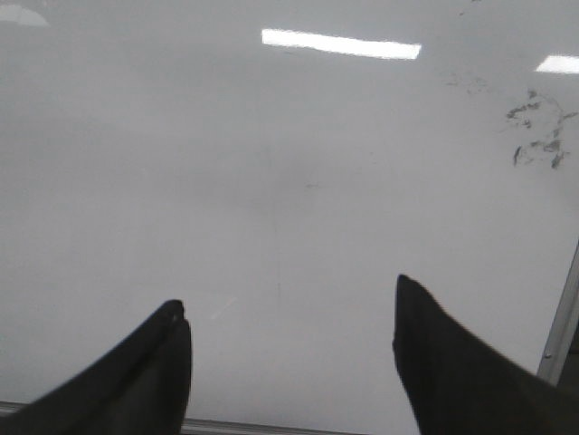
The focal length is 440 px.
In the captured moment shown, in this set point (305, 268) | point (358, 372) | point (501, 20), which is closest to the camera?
point (501, 20)

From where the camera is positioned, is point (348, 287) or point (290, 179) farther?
point (348, 287)

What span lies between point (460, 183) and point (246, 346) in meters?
0.23

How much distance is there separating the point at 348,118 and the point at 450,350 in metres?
0.27

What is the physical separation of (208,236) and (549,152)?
276mm

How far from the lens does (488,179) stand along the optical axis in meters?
0.35

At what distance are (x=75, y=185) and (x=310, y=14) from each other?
0.23m

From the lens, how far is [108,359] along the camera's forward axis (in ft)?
0.28

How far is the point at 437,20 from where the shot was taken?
1.037 feet

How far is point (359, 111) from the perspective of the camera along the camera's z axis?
0.34 meters

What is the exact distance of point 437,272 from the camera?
37.8 cm

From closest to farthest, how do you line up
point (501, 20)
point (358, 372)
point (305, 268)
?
point (501, 20)
point (305, 268)
point (358, 372)

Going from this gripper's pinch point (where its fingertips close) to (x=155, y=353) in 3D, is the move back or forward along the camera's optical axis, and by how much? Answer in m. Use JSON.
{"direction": "back", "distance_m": 0.028}

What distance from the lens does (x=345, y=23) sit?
31.8cm

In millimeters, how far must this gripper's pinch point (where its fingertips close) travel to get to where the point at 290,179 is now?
245

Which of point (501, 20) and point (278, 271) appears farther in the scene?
point (278, 271)

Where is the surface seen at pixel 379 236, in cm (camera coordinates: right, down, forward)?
(7.7, 2.4, 36.9)

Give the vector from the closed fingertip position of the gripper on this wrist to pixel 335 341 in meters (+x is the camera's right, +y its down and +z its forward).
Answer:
(0.041, 0.089, 0.286)

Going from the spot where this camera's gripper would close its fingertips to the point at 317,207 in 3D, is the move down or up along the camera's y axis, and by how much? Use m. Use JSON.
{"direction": "up", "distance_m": 0.032}

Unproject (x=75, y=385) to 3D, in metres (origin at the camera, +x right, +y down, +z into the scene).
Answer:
(-0.036, 0.030, 0.076)

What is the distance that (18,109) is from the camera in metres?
0.34

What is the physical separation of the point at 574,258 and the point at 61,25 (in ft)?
1.44

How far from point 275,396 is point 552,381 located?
0.25m

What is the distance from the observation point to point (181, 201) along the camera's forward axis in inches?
14.29

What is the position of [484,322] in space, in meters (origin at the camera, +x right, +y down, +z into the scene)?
(0.173, 0.100, 0.392)

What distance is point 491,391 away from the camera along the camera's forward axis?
71 millimetres

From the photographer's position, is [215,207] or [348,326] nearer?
[215,207]
